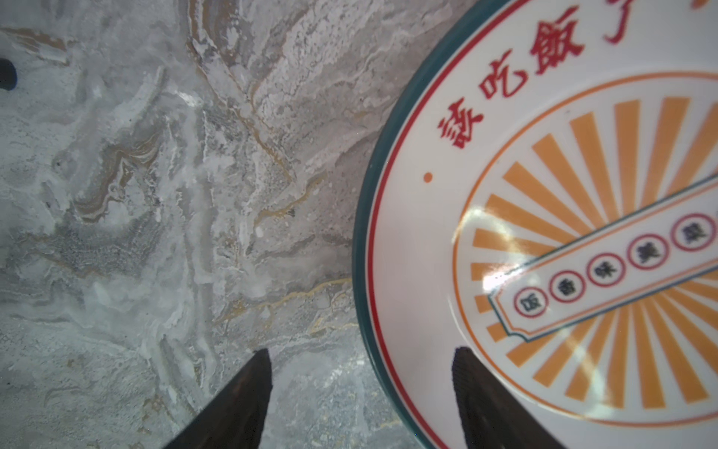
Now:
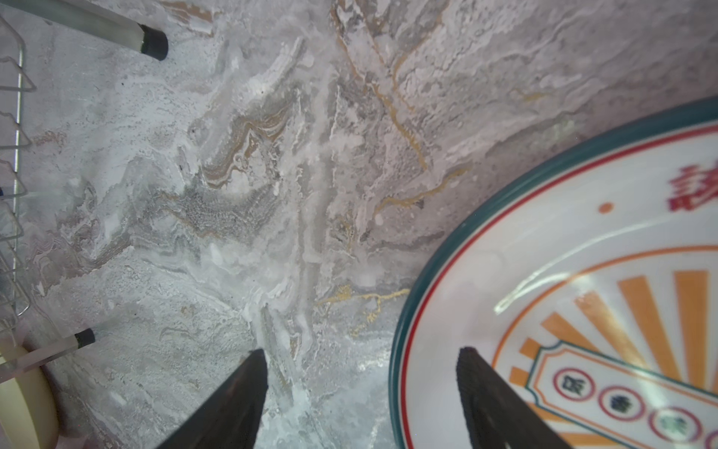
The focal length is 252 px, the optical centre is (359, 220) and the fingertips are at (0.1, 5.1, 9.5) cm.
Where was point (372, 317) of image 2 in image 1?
[267, 326]
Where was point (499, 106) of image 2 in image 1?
[338, 123]
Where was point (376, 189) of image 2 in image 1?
[252, 204]
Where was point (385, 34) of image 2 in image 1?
[238, 64]
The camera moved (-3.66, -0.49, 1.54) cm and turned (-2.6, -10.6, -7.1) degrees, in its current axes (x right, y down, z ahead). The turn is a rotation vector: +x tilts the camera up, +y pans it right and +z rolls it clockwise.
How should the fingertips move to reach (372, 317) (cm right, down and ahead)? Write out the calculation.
Match in image 1: (267, 326)
Lens distortion: small
With the camera's turn undone = (267, 326) rotated by (2.6, 10.6, 7.1) degrees = (307, 299)
Shift in x = 307 - 372 = -65 px
Pixels from centre = 307 - 359 = -52 px
Depth = (focal length × move right - pixels from centre × move ahead) / shift = (252 × (-3.66) - (-52) × 1.54) / (-65) = (-922.32 - (-80.08)) / (-65) = -842.24 / (-65) = 13.0 cm
Right of the camera ≈ 0.7 cm
Down from the camera ≈ 4.7 cm
From the fingertips = (right, down, depth) - fingertips = (0.7, 4.7, 13.0) - (0.1, 5.1, 9.5) = (0.6, -0.4, 3.5) cm
Between the fingers? no
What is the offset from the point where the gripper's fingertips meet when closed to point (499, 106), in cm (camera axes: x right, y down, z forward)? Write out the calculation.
Match in image 1: (338, 123)
Lens distortion: small
With the camera's turn undone = (338, 123) rotated by (2.6, 10.6, 7.1) degrees = (398, 110)
Shift in x = 398 - 499 = -101 px
Pixels from centre = 398 - 359 = 39 px
Depth = (focal length × move right - pixels from centre × move ahead) / shift = (252 × (-3.66) - 39 × 1.54) / (-101) = (-922.32 - 60.06) / (-101) = -982.38 / (-101) = 9.7 cm
Right of the camera ≈ 5.4 cm
Down from the camera ≈ -4.1 cm
From the fingertips = (right, down, depth) - fingertips = (5.4, -4.1, 9.7) - (0.1, 5.1, 9.5) = (5.3, -9.2, 0.2) cm
Between the fingers? no
